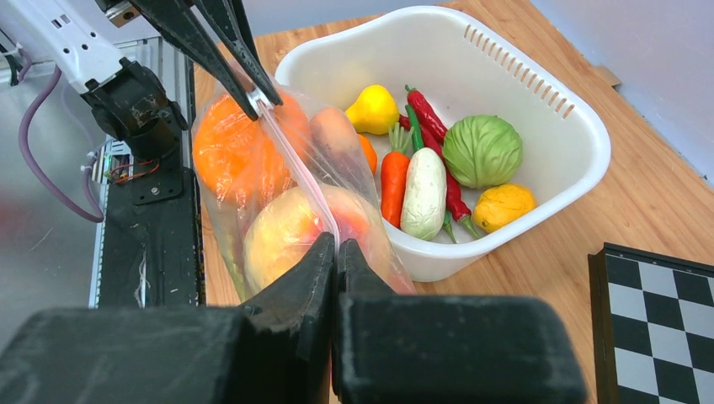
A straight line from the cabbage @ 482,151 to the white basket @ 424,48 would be 0.194 meters long.
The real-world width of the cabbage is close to 0.096 meters.
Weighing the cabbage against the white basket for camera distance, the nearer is the cabbage.
